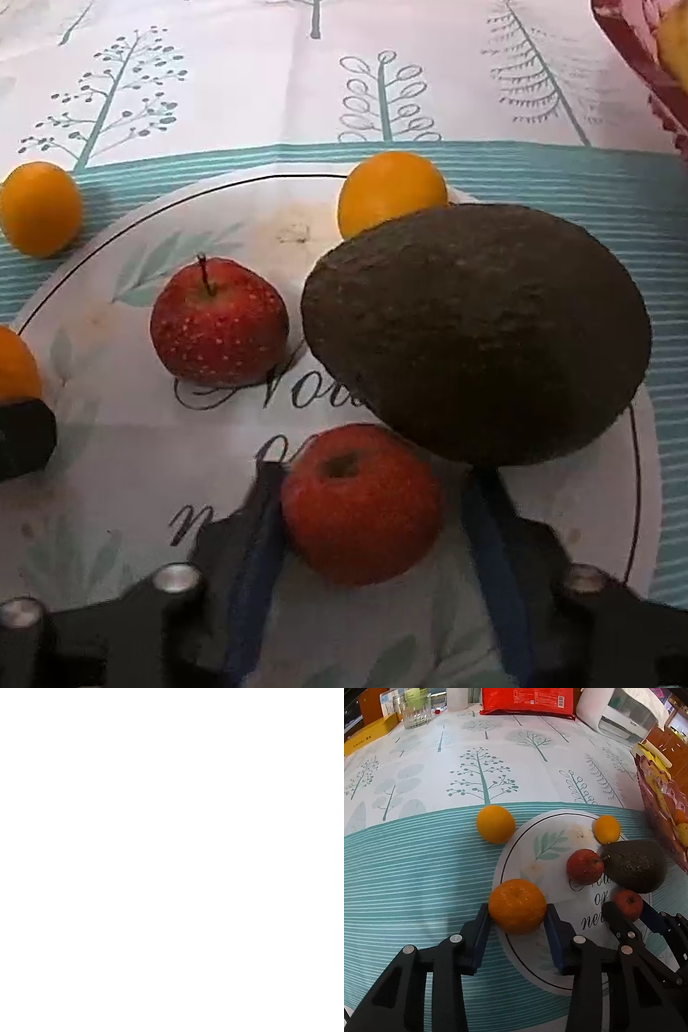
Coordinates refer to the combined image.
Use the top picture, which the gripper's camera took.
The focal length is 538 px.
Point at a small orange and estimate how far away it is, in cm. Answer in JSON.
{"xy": [393, 192], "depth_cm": 14.2}
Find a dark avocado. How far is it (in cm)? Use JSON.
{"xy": [476, 333], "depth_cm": 9.3}
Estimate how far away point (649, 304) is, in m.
0.155
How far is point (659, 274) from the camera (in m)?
0.162
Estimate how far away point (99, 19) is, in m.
0.271
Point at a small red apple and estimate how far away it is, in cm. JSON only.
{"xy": [363, 505], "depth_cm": 9.7}
